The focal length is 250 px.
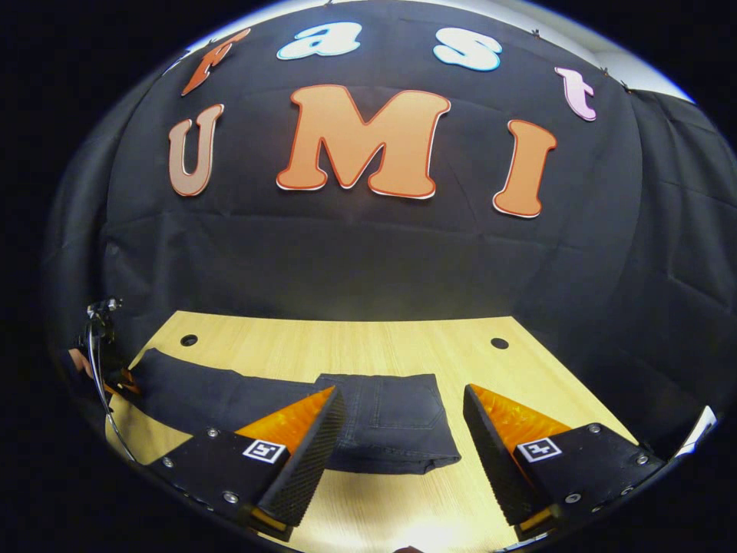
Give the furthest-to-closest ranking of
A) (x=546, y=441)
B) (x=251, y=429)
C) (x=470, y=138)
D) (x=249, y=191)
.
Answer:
(x=249, y=191), (x=470, y=138), (x=251, y=429), (x=546, y=441)

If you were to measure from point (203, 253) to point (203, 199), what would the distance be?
16.8cm

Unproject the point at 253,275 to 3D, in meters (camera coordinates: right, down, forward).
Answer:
(-0.304, -0.005, 0.598)

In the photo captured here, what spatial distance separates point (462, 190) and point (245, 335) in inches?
26.15

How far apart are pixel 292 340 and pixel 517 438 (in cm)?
57.1

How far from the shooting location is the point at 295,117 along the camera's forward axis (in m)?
0.407

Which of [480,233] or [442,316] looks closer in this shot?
[480,233]

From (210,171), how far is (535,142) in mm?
798

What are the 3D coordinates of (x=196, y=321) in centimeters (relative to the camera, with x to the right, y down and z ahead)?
(-52.0, 14.3, 58.8)

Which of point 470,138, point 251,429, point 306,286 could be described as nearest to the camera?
point 251,429

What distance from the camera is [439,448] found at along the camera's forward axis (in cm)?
27.3

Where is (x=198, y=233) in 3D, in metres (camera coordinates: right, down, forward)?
(-0.464, -0.131, 0.537)

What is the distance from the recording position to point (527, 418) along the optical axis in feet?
0.264

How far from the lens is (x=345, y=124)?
41.7cm

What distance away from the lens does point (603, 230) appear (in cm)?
51.8

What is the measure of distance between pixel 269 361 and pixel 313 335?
14.6 centimetres

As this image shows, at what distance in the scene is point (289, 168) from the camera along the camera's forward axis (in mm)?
468

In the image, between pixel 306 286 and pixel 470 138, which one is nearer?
pixel 470 138

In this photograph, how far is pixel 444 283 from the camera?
629 mm

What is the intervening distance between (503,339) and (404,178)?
1.806ft

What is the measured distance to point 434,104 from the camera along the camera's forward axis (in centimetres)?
38.7

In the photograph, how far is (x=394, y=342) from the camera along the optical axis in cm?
58.8
